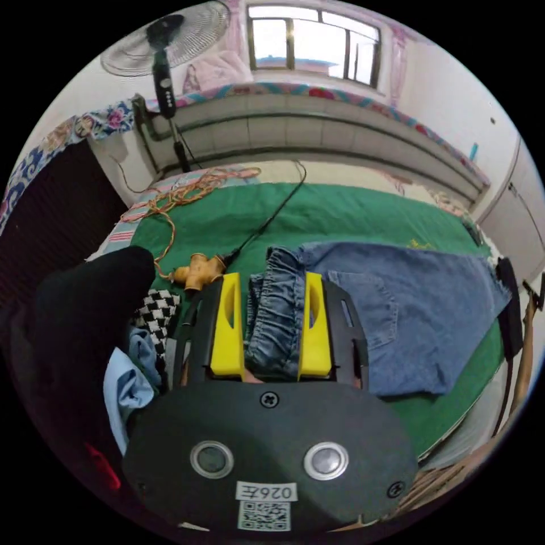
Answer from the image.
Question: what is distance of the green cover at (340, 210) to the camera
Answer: 35.0 centimetres

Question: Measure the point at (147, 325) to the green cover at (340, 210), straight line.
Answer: 43.4 centimetres

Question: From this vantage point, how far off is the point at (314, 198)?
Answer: 36.1 centimetres

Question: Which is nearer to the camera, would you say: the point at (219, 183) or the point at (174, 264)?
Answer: the point at (174, 264)

